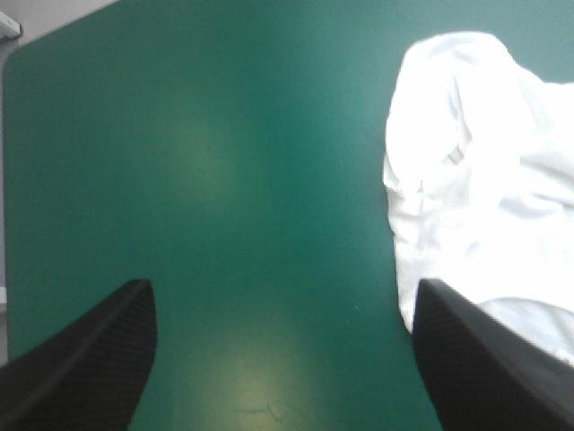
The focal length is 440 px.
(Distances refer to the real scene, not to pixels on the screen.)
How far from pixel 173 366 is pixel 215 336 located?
0.161 feet

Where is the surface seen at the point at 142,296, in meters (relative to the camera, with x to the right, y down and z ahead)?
(-0.034, 0.025, 0.108)

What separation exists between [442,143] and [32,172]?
0.45 meters

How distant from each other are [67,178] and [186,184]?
0.15 metres

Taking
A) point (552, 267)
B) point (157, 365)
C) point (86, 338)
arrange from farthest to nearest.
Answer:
point (157, 365) > point (552, 267) > point (86, 338)

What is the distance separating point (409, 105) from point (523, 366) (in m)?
0.33

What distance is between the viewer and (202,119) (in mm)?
461

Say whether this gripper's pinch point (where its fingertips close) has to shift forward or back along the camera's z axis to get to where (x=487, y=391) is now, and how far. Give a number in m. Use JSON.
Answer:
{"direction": "back", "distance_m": 0.039}

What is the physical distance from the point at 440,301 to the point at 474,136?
295 millimetres

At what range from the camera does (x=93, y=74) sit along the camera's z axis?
52.9cm

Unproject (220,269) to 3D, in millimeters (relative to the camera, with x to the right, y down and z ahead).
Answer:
(-58, 71, 409)

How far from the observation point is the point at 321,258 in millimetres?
381

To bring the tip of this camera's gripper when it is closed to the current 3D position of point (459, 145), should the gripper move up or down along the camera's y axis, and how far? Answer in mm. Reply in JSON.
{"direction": "up", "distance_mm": 70}

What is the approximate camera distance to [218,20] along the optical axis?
0.49 meters

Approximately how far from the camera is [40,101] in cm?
54.4

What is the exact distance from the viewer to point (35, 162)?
0.52m

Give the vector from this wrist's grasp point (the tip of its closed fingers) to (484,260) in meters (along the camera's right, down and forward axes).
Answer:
(0.146, 0.018, 0.208)

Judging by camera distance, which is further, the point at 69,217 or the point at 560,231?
the point at 69,217

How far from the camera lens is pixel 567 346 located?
29.7cm

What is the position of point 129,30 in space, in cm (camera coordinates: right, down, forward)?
(-18.2, -19.3, 53.0)

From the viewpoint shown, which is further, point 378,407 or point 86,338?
point 378,407

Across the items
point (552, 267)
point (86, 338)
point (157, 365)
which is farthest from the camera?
point (157, 365)

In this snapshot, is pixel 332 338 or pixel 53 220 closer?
pixel 332 338

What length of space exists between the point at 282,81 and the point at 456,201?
20.3 cm

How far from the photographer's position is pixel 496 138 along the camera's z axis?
1.112 ft

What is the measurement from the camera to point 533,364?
0.253 ft

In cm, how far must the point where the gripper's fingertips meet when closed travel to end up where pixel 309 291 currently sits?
26.3
